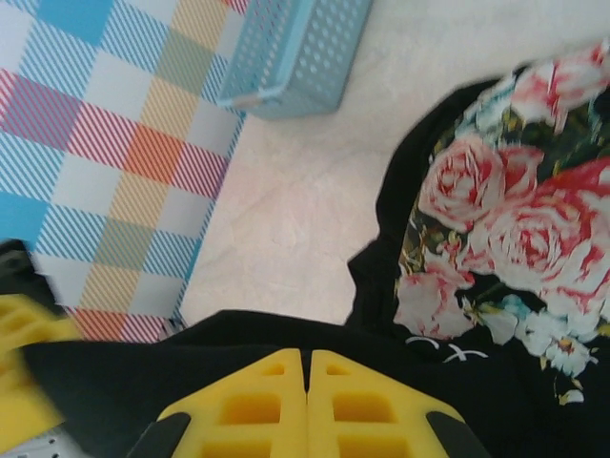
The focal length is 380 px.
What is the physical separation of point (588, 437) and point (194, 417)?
0.729 ft

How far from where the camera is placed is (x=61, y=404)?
133 millimetres

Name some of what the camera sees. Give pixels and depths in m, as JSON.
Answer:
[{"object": "basket", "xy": [296, 49], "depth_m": 0.416}]

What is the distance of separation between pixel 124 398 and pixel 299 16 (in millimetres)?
633

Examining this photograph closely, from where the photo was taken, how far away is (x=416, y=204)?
0.872ft

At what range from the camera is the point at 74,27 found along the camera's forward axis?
572mm

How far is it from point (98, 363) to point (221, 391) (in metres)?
0.090

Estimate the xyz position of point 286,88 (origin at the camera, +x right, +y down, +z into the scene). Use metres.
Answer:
(-0.016, -0.159, 0.419)

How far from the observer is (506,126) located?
22.7 cm

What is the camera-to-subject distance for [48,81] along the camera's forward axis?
0.569 meters

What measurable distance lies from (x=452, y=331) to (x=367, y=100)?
0.283 meters

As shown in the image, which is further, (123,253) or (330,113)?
(123,253)

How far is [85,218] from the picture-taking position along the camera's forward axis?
0.638 m

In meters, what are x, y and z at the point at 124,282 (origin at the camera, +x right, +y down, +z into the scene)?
(-0.330, 0.098, 0.698)

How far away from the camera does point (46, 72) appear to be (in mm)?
565

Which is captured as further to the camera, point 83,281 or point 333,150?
point 83,281

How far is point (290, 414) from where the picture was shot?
0.063 metres
